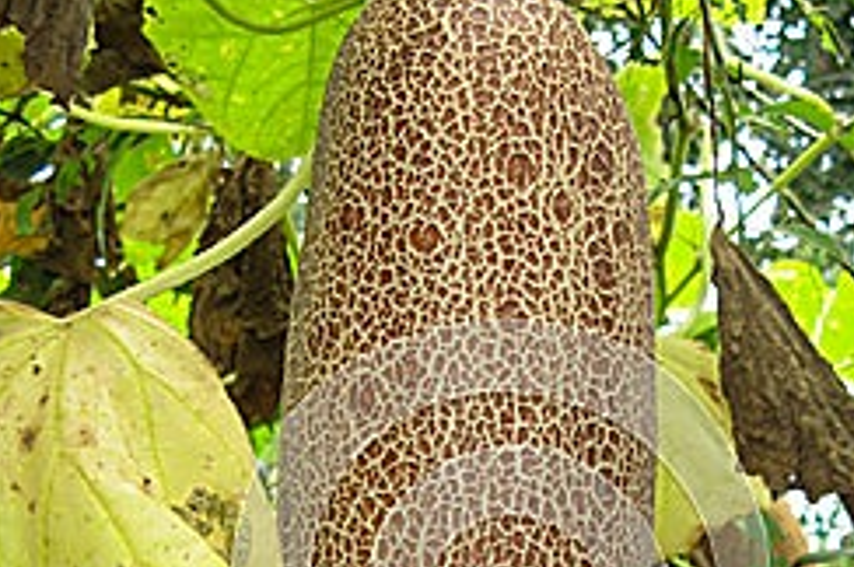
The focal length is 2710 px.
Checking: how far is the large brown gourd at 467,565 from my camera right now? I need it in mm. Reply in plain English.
Along the camera's viewing axis, the large brown gourd at 467,565 is 586 mm out.
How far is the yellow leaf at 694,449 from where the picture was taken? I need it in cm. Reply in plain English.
Measured from the camera, the yellow leaf at 694,449 is 73.2 cm away.
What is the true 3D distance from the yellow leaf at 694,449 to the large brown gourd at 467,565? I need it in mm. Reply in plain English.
The distance from the yellow leaf at 694,449 to the large brown gourd at 467,565 is 161 mm.
